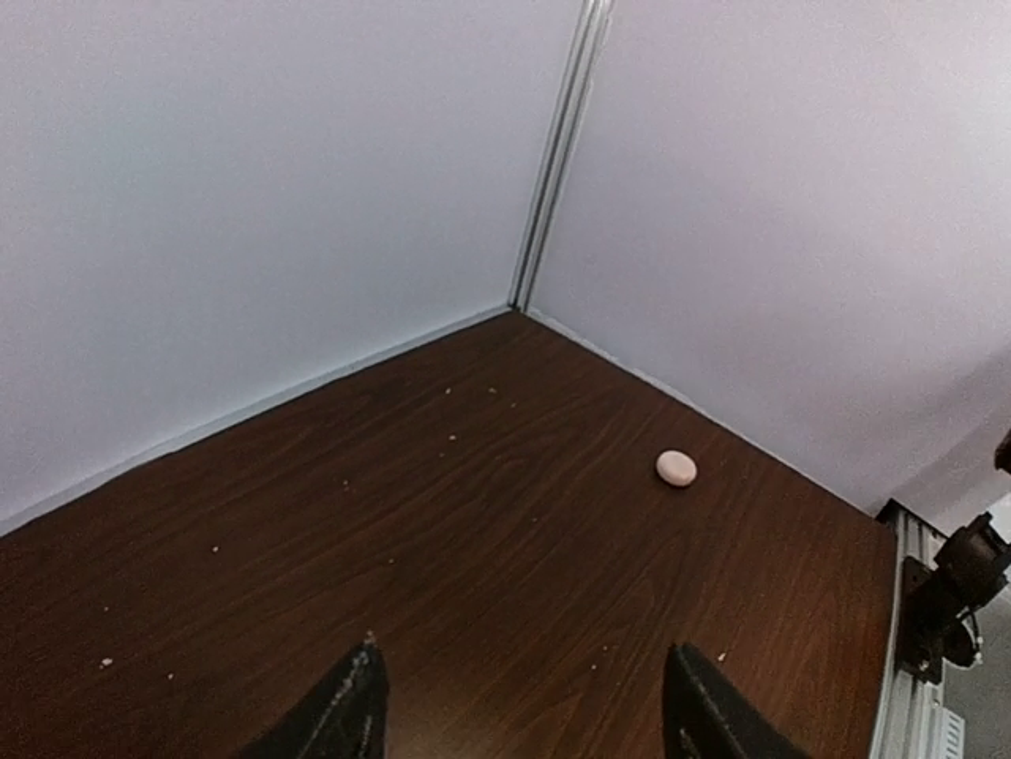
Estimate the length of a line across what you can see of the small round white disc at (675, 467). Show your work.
Actual size ≈ 4.9 cm
Endpoints: (661, 453), (690, 482)
Size in the image = √((690 − 661)² + (482 − 453)²) = 41 px
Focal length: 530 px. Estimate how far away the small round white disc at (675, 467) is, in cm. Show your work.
Depth = focal length × actual size ÷ size in the image = 530 × 4.9 ÷ 41 = 63.3 cm
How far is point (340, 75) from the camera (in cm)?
43.7
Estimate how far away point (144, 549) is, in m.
0.366
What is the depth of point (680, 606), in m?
0.457
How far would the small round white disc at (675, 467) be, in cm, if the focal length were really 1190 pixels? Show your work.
Depth = focal length × actual size ÷ size in the image = 1190 × 4.9 ÷ 41 = 142.2 cm
